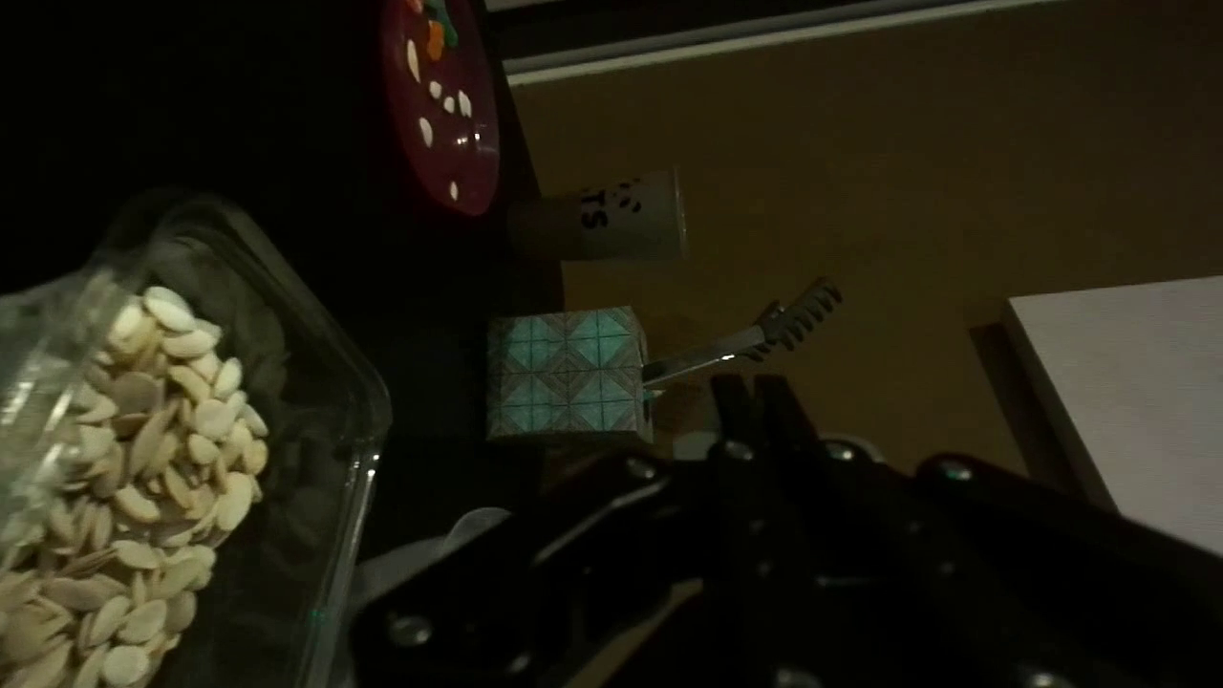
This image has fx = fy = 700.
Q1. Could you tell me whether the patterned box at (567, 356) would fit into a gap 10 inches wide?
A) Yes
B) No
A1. A

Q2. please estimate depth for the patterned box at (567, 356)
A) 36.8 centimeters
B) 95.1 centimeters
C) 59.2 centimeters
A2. C

